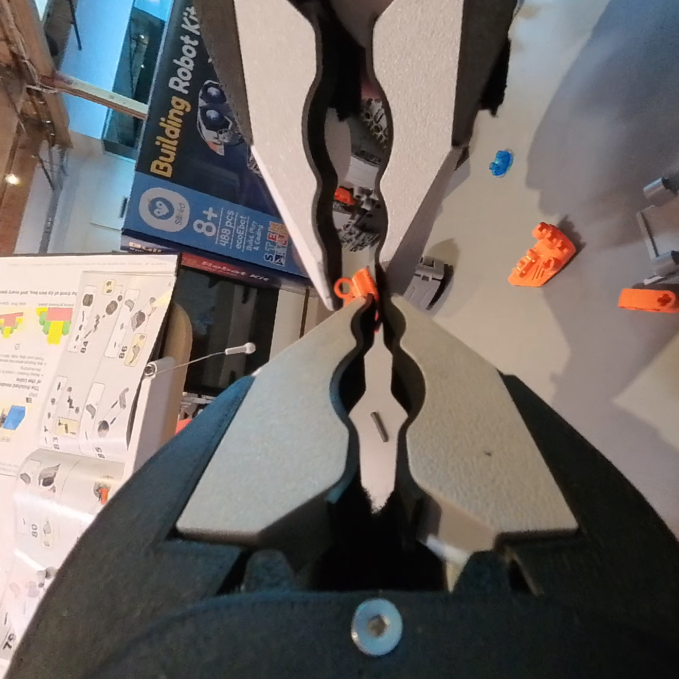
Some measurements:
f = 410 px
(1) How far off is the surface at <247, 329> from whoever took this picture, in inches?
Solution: roughly 65.0 in
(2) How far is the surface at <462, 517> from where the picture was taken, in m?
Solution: roughly 0.064 m
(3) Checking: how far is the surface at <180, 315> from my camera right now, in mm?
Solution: roughly 426 mm
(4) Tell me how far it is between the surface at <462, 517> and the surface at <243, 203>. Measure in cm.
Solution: roughly 45.2 cm
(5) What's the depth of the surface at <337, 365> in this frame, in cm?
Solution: roughly 9.8 cm
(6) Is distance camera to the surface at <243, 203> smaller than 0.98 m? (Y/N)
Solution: Y
